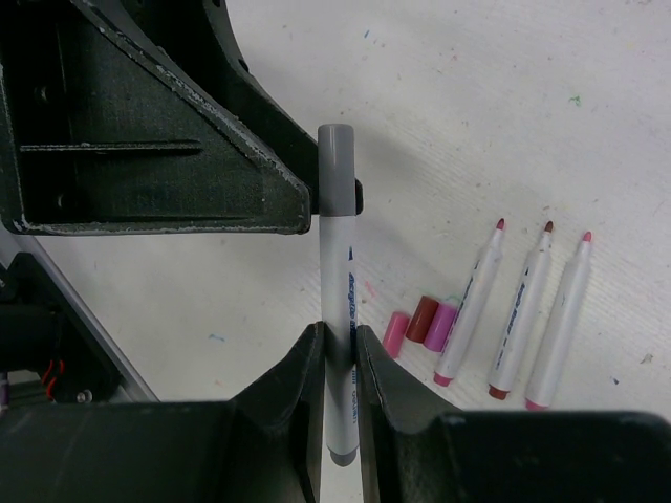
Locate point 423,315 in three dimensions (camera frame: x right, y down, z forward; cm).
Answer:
(5.1, 3.8, 26.9)

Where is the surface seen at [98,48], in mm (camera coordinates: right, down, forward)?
(-68, -58, 113)

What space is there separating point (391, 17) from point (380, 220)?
0.510 ft

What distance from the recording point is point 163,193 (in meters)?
0.117

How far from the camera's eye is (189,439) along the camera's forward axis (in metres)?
0.036

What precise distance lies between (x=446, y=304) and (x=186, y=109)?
0.679 feet

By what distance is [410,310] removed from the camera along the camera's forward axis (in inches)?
11.03

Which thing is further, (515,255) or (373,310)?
(373,310)

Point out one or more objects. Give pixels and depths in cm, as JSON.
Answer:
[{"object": "white pen", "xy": [339, 299], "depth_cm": 13.8}]

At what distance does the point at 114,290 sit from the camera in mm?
392

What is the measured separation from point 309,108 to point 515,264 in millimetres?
195

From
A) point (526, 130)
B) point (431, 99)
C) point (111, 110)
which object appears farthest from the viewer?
point (431, 99)

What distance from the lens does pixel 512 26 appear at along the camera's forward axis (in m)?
0.273

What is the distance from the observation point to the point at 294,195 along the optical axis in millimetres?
108

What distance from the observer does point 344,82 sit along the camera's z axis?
1.042 feet

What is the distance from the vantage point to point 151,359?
0.365m

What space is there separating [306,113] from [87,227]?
24.4 cm

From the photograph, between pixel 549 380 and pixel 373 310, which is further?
pixel 373 310
